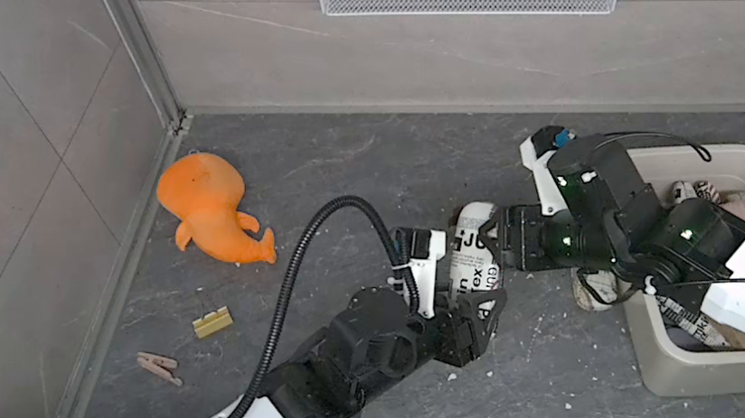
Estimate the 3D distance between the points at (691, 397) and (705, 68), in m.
0.589
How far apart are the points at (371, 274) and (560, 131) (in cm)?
46.3
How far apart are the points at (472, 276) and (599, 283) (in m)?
0.297
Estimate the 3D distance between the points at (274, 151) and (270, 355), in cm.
66.3
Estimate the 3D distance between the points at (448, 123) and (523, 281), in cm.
37.3
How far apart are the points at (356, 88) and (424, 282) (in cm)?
63.6
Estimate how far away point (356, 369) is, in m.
0.590
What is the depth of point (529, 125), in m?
1.211
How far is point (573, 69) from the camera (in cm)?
120.3
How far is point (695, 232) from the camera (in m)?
0.524
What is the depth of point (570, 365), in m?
0.922
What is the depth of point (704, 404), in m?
0.888
